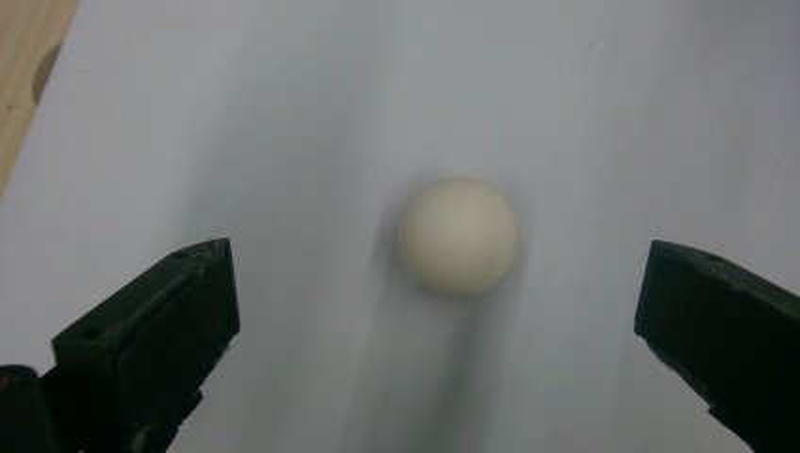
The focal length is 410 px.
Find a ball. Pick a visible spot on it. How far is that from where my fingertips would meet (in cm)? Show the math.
Where the fingertips would meet: pixel (437, 250), depth ≈ 11.2 cm
Ball: pixel (457, 234), depth ≈ 12.4 cm
Forward = object depth - fingertip depth = 12.4 - 11.2 = 1.2 cm
Right of the fingertips ≈ 0.7 cm
Down from the fingertips ≈ -0.4 cm
Straight-line distance = √(forward² + right² + down²) = √(1.2² + 0.7² + (-0.4)²) = 1.4 cm
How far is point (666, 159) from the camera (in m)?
0.157
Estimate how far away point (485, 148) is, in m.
0.167
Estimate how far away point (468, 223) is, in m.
0.124
